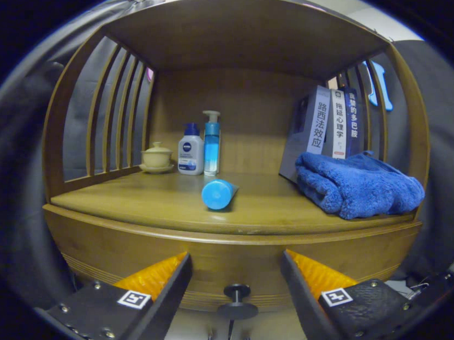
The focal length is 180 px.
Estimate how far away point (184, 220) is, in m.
0.153
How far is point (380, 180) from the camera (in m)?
0.184
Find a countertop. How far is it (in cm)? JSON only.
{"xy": [147, 202], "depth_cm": 19.4}
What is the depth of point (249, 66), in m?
0.412
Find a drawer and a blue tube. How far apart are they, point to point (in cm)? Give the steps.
Drawer: at (234, 259), depth ≈ 14.3 cm
Blue tube: at (218, 194), depth ≈ 18.1 cm
Offset across the image ≈ 6.6 cm
Depth offset = 18.1 − 14.3 = 3.8 cm
Distance = √(offset across the image² + depth offset²) = √(6.6² + 3.8²) = 7.6 cm
